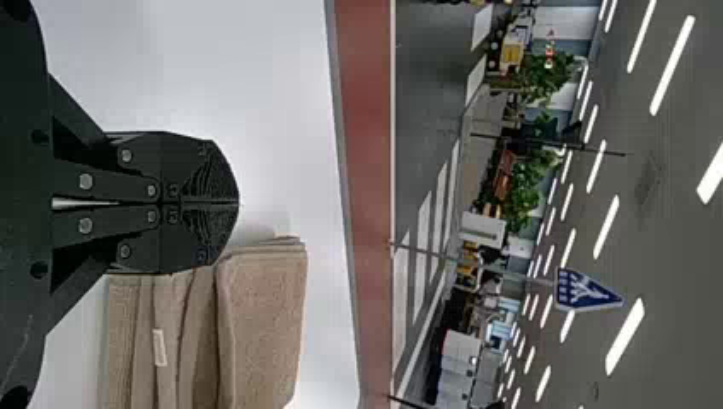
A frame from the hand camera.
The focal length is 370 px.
Operator: What depth would a depth sensor at the camera report for pixel 713,213? Give it in feet.
Robot: 10.8 feet
Operator: Along the viewing direction, how far away is pixel 469,121? Give it in feet.
Robot: 22.0 feet
Operator: Pixel 713,213 from pixel 469,121, distance? Give it in feet.
Robot: 12.9 feet
